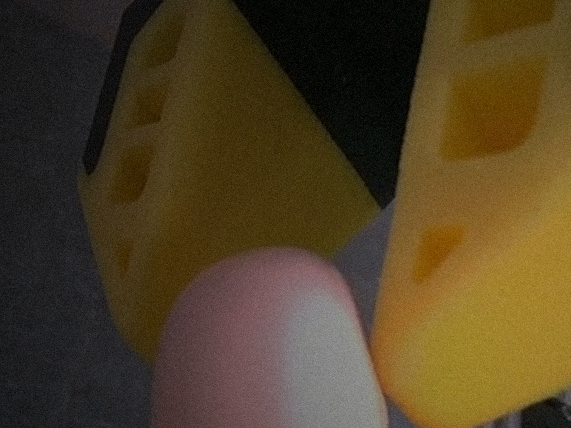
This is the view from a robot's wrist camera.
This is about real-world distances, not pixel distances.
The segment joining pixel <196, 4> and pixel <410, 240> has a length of 0.06 m.
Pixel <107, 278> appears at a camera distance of 0.11 m.
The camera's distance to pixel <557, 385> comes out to 0.08 m.
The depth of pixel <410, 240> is 0.07 m.
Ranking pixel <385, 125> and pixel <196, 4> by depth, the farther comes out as pixel <385, 125>.
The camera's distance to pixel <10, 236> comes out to 0.47 m.
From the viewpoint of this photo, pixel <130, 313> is 0.10 m away.
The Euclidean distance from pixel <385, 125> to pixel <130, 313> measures 0.07 m.
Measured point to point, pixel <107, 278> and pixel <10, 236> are 0.39 m apart.
